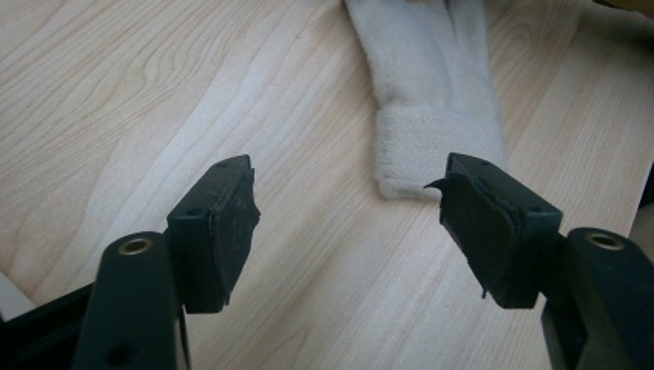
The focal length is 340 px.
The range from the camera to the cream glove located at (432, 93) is 19 centimeters.
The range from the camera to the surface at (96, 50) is 19 centimeters.
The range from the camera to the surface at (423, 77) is 18 centimeters.
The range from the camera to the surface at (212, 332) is 15 centimeters.
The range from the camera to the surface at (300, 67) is 20 centimeters.
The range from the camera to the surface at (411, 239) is 18 centimeters.
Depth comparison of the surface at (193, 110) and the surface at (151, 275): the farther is the surface at (193, 110).
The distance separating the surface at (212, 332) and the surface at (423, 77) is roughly 17 centimeters.
